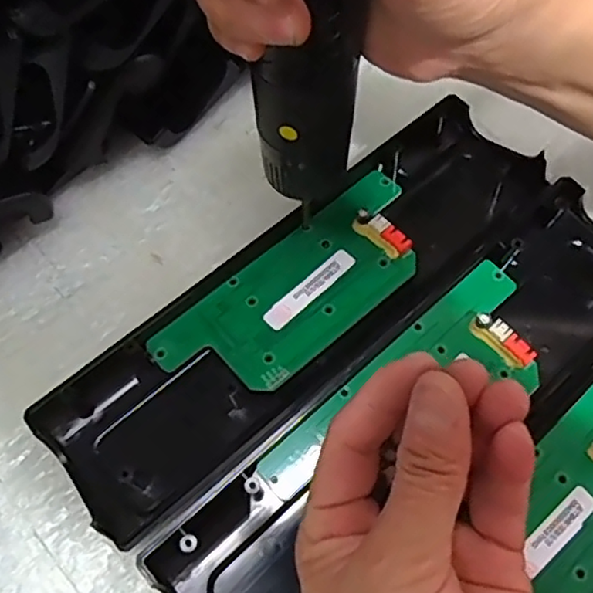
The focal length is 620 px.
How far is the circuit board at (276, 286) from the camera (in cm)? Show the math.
Edges: (159, 367), (400, 187)
Actual size ≈ 13.5 cm
Apparent size = √((400 - 159)² + (367 - 187)²) = 301 px
Depth = focal length · actual size / apparent size = 620 · 13.5 / 301 = 27.8 cm
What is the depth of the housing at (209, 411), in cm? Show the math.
Edges: (89, 511), (542, 156)
Actual size ≈ 25.9 cm
Apparent size = √((542 - 89)² + (511 - 156)²) = 576 px
Depth = focal length · actual size / apparent size = 620 · 25.9 / 576 = 27.9 cm
